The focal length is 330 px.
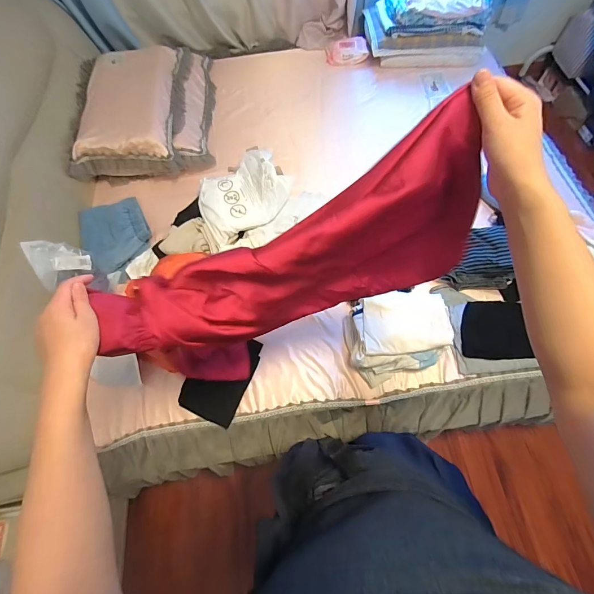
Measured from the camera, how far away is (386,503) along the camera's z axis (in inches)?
11.86

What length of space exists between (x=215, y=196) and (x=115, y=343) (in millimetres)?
819

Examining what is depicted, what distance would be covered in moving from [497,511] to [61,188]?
2121 millimetres

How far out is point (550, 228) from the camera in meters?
0.314

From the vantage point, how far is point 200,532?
4.462 ft

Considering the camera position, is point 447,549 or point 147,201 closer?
point 447,549

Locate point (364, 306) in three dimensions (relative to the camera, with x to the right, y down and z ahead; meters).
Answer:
(0.203, 0.025, 0.992)

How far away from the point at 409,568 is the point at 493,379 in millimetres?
940

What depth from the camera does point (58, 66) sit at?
125.6 centimetres

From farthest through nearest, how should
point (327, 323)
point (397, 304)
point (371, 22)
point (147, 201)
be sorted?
point (371, 22), point (147, 201), point (327, 323), point (397, 304)

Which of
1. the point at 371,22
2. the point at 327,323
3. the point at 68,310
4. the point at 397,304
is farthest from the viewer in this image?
the point at 371,22

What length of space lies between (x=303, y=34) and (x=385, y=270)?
1.661 meters

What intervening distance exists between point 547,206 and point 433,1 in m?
1.588

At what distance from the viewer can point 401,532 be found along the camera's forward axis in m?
0.268

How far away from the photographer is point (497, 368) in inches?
39.77

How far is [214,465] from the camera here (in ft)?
3.598

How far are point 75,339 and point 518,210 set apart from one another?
1.677ft

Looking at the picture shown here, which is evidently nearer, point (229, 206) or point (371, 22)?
point (229, 206)

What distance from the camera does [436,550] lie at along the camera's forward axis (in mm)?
248

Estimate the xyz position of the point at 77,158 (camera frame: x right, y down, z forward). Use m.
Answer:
(-0.824, -0.521, 1.193)

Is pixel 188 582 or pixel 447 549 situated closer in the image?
pixel 447 549

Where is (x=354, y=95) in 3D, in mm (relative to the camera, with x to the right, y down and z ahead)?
(267, -945, 1465)

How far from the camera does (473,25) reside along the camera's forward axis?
1.389m
